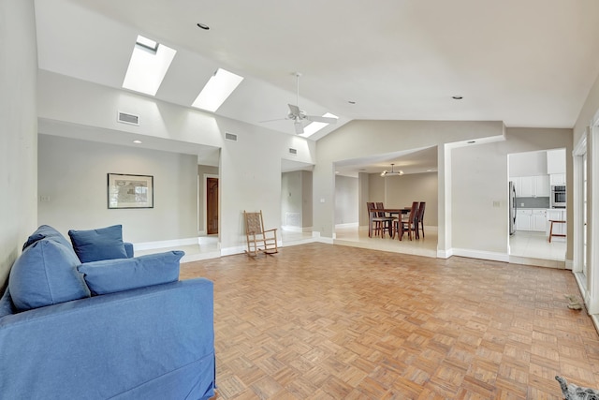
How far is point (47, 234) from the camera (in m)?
1.981
